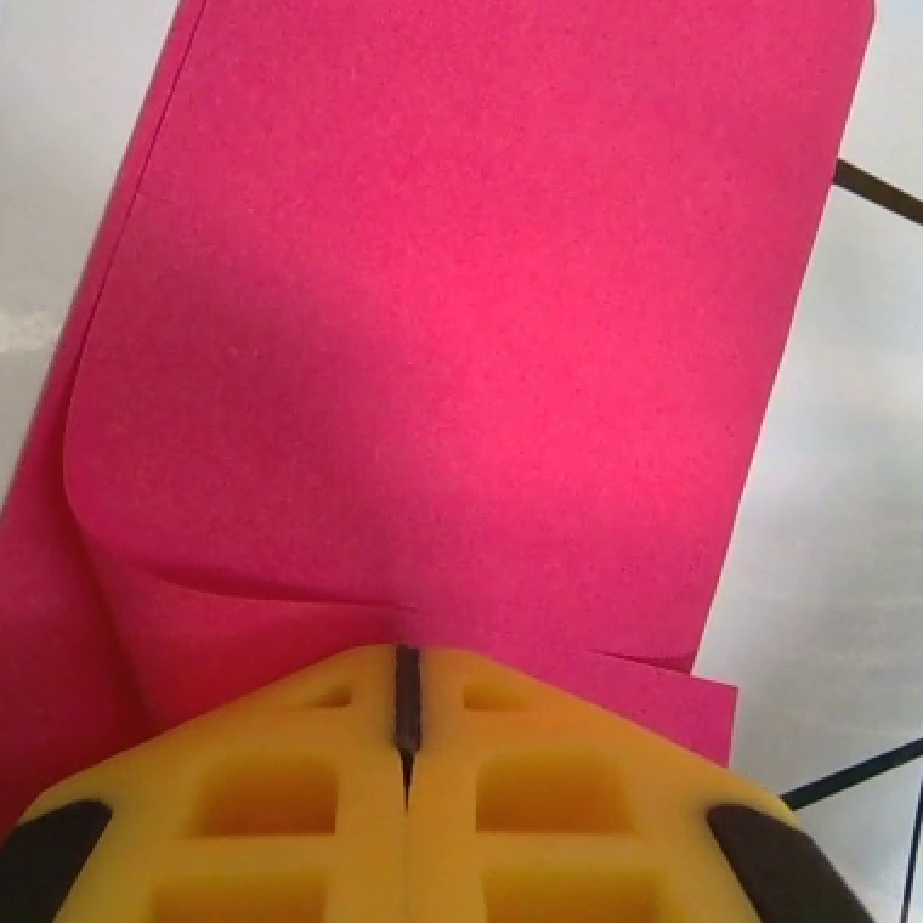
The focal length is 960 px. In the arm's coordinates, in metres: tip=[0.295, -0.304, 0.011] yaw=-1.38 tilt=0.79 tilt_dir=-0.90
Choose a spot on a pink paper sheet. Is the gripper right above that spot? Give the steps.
Pink paper sheet: at (416, 358)
Where the gripper would land: (388, 684)
Offset right in the image ≈ 0.003 m
Offset up in the image ≈ 0.033 m
Image right, in the arm's axes = (cos(yaw), sin(yaw)) = (cos(-1.38), sin(-1.38)) = (0.190, -0.982)
Image up, in the arm's axes = (-sin(yaw), cos(yaw)) = (0.982, 0.190)
Move = offset right × image right + offset up × image up = 0.003 × (0.190, -0.982) + 0.033 × (0.982, 0.190) = (0.033, 0.003) m
New position = tip + move = (0.295, -0.304) + (0.033, 0.003) = (0.328, -0.301) m
Length of the move = √(0.033² + 0.003²) = 0.033 m
Lined up (within 0.02 m)? 0.033 ≥ 0.02, so no
